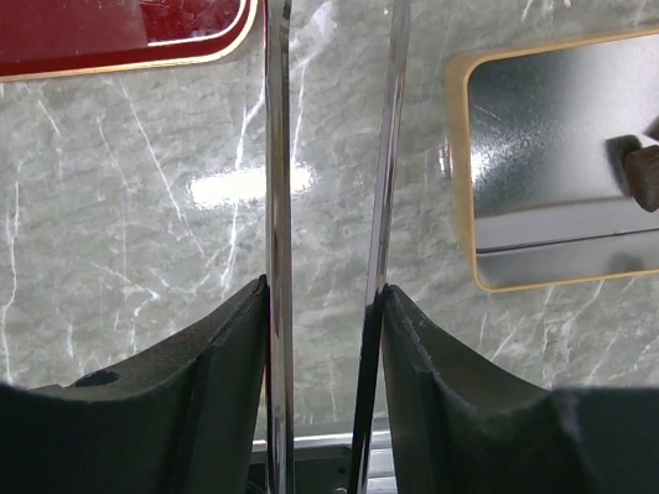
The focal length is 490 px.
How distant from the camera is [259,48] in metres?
0.248

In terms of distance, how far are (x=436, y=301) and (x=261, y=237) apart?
0.381 ft

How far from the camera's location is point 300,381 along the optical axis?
33.8 centimetres

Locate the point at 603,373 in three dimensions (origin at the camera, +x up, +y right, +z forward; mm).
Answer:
(-86, 186, 323)

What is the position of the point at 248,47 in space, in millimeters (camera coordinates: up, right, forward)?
(103, -42, 248)

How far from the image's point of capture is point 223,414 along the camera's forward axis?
96 millimetres

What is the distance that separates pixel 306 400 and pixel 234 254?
0.397 ft

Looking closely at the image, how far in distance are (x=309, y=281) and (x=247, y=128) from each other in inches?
3.95

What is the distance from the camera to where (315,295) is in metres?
0.308

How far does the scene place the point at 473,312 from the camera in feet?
1.009

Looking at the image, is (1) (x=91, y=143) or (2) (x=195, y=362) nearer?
(2) (x=195, y=362)

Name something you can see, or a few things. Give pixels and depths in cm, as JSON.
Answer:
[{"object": "grey marble table", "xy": [138, 245], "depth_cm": 30.0}, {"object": "red tray", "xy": [138, 27], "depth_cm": 24.4}, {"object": "open gold tin", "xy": [457, 182], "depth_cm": 25.3}]

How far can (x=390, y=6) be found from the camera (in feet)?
0.775

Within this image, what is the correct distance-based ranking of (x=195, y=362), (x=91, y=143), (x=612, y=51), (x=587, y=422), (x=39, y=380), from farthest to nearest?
(x=39, y=380) → (x=91, y=143) → (x=612, y=51) → (x=195, y=362) → (x=587, y=422)

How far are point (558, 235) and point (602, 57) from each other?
99 mm

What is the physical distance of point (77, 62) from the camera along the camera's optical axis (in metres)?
0.250

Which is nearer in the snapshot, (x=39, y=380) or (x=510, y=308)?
(x=510, y=308)

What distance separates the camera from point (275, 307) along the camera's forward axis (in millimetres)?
147
